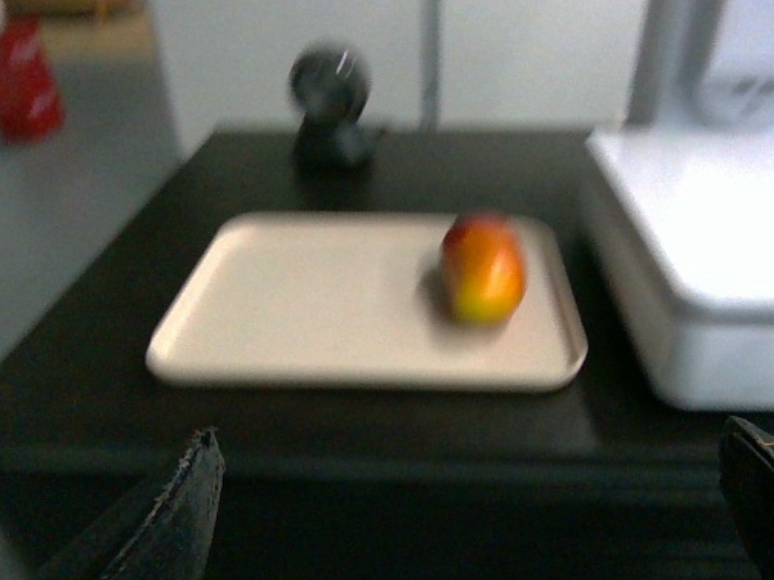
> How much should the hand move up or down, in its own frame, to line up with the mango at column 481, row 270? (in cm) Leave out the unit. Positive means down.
13.4
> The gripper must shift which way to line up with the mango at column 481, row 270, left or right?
right
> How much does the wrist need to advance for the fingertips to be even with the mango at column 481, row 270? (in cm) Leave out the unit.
31.2
